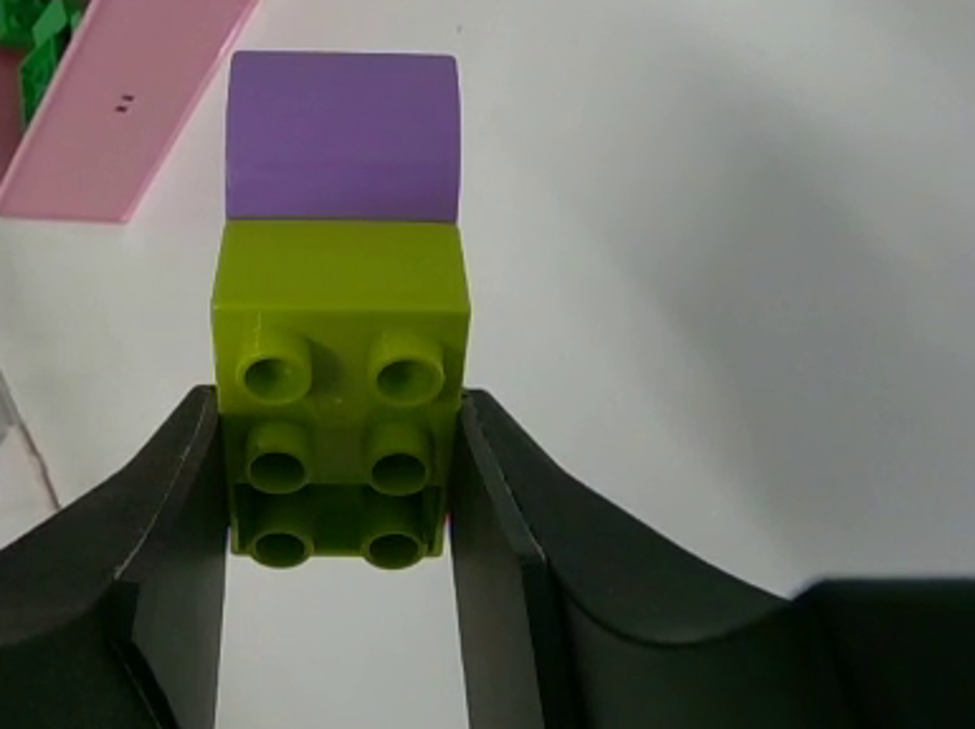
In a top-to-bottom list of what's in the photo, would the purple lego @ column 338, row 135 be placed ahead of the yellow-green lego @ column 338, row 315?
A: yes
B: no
A
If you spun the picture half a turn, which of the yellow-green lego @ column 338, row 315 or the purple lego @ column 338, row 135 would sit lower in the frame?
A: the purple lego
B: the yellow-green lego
A
